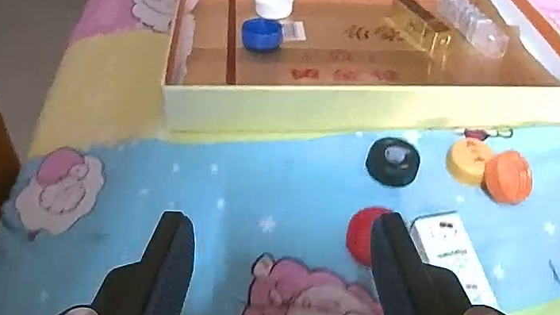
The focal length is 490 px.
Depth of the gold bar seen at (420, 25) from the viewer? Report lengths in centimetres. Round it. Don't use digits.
thirty-eight centimetres
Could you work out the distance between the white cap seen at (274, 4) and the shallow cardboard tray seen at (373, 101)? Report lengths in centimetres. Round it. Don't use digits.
fifteen centimetres
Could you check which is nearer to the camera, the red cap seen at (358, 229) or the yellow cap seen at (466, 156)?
the red cap
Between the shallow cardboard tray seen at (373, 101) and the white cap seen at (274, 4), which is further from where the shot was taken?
the white cap
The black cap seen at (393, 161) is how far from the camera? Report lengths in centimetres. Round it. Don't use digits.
twenty-seven centimetres
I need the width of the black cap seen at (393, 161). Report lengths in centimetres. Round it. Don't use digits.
three centimetres
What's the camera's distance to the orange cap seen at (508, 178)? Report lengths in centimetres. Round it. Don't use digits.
twenty-five centimetres
